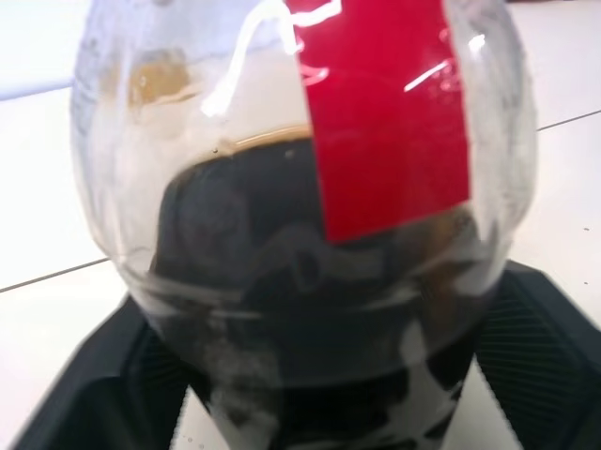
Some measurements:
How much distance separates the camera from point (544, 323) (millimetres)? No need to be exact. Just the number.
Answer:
66
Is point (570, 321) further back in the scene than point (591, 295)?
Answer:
No.
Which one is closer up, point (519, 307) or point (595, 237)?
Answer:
point (519, 307)
